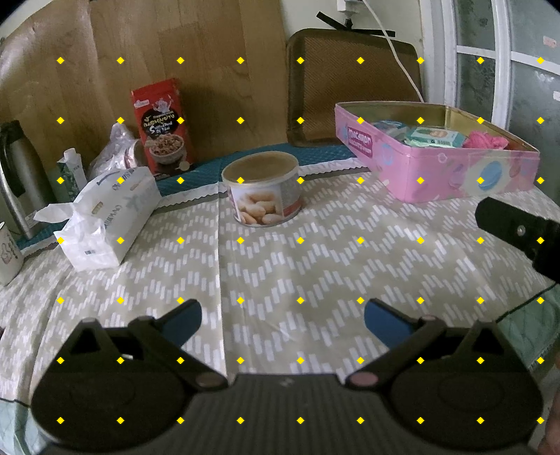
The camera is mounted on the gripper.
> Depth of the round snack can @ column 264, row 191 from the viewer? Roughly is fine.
237 millimeters
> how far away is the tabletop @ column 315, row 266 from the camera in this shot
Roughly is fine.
210 millimeters
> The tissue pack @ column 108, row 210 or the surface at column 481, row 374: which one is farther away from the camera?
The tissue pack @ column 108, row 210
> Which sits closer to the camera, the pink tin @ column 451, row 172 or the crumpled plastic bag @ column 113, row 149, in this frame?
The pink tin
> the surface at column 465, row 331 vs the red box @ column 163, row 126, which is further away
The red box @ column 163, row 126
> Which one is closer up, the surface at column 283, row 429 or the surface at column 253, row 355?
The surface at column 283, row 429
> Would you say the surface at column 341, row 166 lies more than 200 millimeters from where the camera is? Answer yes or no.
Yes
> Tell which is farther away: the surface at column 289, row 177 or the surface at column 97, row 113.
The surface at column 97, row 113
